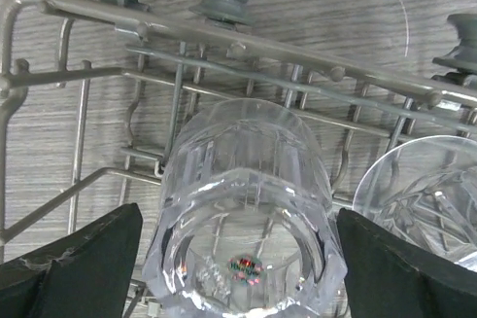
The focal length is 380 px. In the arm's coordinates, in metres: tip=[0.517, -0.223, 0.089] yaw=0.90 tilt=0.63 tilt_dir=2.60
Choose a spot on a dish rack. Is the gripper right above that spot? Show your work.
Dish rack: pixel (196, 62)
Where the gripper would land: (237, 214)
Offset right in the picture ~ -0.028 m
Offset up in the picture ~ 0.058 m
Picture right, in the arm's axes = (cos(yaw), sin(yaw)) = (cos(0.90), sin(0.90)) = (0.622, 0.783)
Picture up, in the arm's axes = (-sin(yaw), cos(yaw)) = (-0.783, 0.622)
Move = offset right * picture right + offset up * picture up = -0.028 * (0.622, 0.783) + 0.058 * (-0.783, 0.622) = (-0.063, 0.014) m
New position = tip + move = (0.517, -0.223) + (-0.063, 0.014) = (0.454, -0.209) m
Length of the move = sqrt((-0.063)**2 + 0.014**2) = 0.065 m
Lined up (within 0.02 m)? 0.065 >= 0.02, so no
